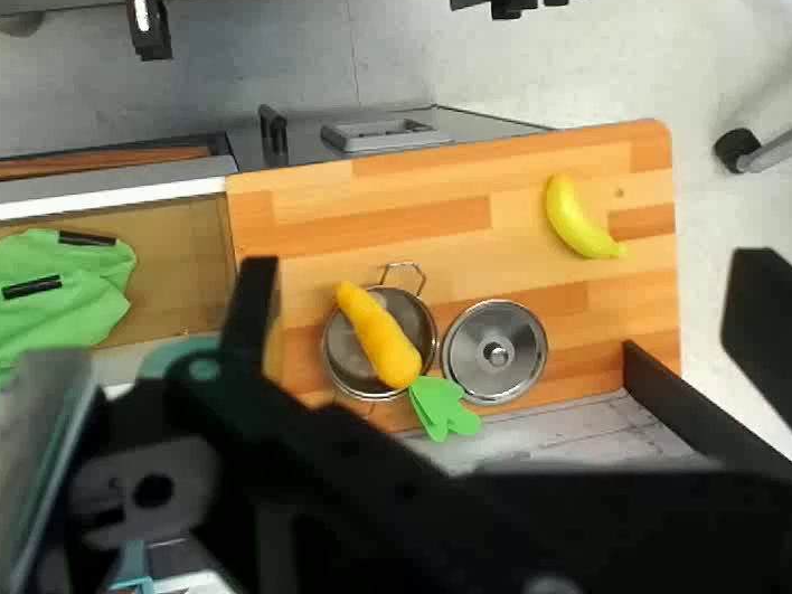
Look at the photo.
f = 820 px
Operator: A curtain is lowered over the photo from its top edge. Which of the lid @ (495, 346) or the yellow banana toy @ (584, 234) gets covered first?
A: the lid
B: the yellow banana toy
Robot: B
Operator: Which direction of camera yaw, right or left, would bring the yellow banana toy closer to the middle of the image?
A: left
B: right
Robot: B
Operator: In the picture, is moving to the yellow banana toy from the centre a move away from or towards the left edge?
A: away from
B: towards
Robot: A
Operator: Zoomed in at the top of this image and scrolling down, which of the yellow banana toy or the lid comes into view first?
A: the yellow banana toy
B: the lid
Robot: A
